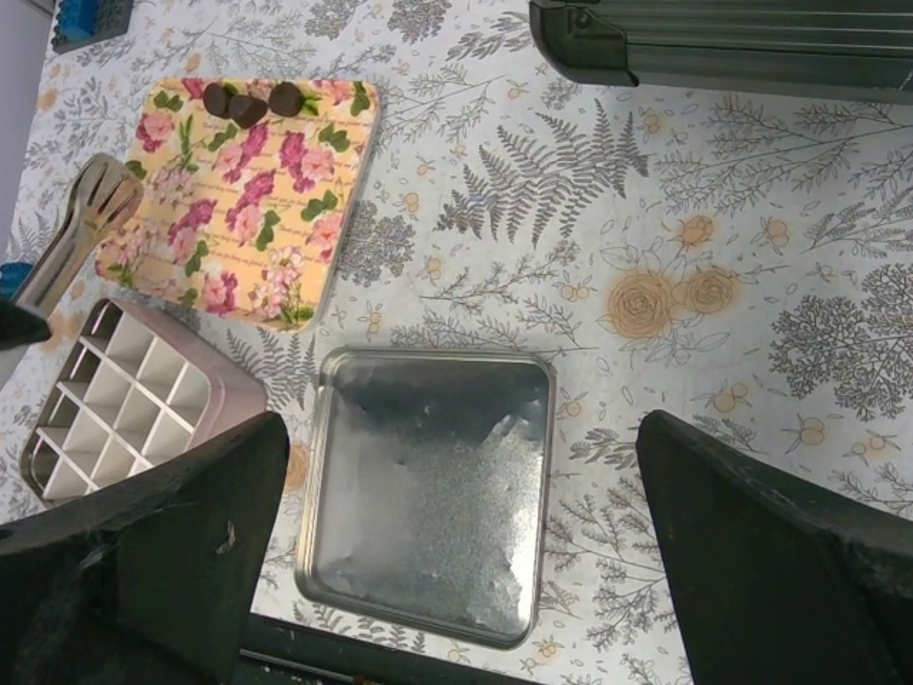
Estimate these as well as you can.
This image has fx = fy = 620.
1. Left or right: where is the pink gridded box near [150, 393] relative to the jaws?
Left
2. How much distance separates the camera from the metal tray near [431, 441]?
~43.2 centimeters
3. is the gripper right of the metal tray near [431, 441]
Answer yes or no.
Yes
